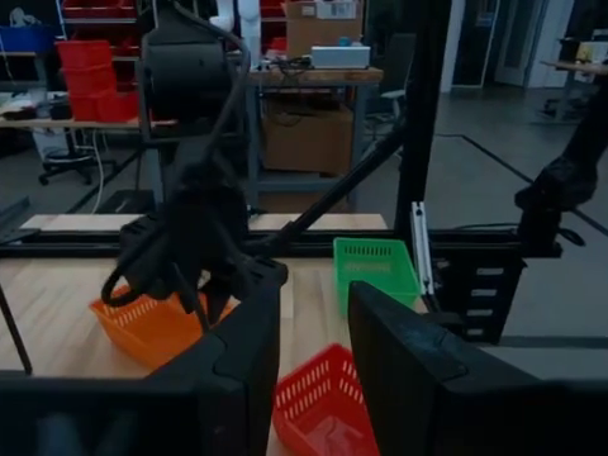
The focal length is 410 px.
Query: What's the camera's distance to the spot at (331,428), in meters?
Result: 0.44 metres
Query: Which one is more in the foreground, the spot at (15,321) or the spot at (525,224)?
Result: the spot at (15,321)
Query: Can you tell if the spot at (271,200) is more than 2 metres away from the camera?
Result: yes
